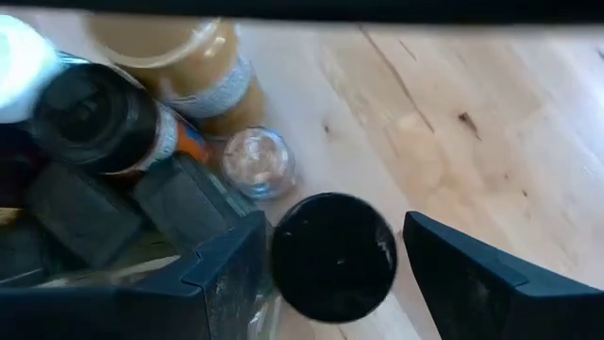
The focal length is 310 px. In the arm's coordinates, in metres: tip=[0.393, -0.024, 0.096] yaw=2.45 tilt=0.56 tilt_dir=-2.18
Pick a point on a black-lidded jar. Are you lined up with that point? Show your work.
Black-lidded jar: pixel (332, 255)
Where the gripper would land: (336, 223)
Offset right in the picture ≈ -0.002 m
Offset up in the picture ≈ -0.011 m
Picture right, in the arm's axes = (cos(yaw), sin(yaw)) = (cos(2.45), sin(2.45)) = (-0.770, 0.638)
Picture up, in the arm's axes = (-sin(yaw), cos(yaw)) = (-0.638, -0.770)
Move = offset right · picture right + offset up · picture up = -0.002 · (-0.770, 0.638) + (-0.011) · (-0.638, -0.770) = (0.009, 0.007) m
Goal = tip + move = (0.393, -0.024) + (0.009, 0.007) = (0.402, -0.017) m
Distance to move = √(0.009² + 0.007²) = 0.011 m
Lined up (within 0.02 m)? 0.011 < 0.02, so yes
